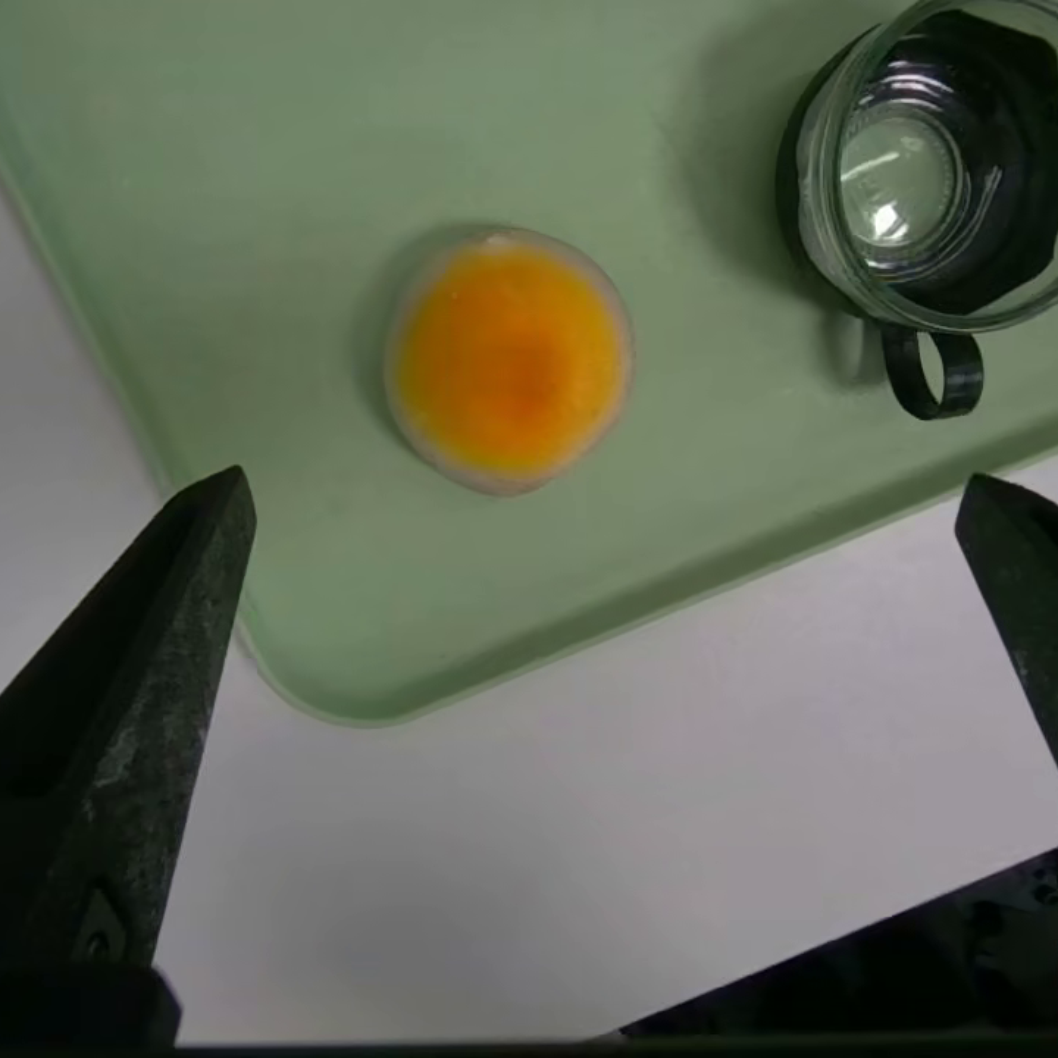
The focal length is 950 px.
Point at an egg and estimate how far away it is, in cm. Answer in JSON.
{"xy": [510, 347], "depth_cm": 23.0}
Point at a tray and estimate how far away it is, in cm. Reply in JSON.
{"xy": [249, 144], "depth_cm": 24.3}
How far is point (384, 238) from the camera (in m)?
0.252
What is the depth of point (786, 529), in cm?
28.2
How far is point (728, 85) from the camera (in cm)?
25.1
